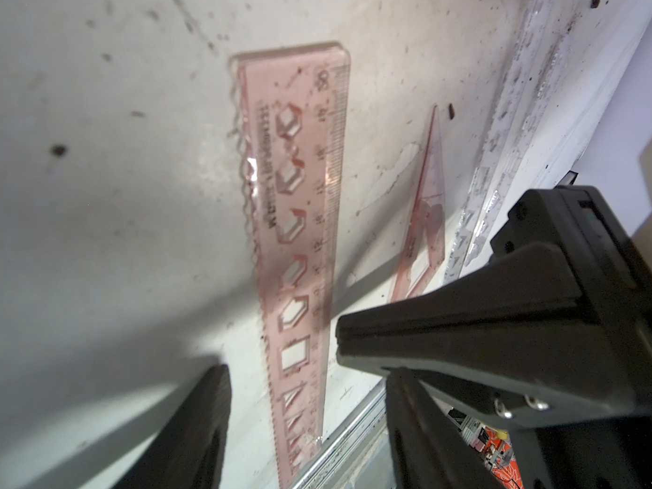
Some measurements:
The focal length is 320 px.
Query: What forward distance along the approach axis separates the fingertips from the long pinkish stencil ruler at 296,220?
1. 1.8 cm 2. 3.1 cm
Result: 1
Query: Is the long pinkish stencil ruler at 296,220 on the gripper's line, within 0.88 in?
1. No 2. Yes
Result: 1
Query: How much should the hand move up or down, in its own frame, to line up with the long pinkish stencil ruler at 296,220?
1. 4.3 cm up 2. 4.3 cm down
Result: 1
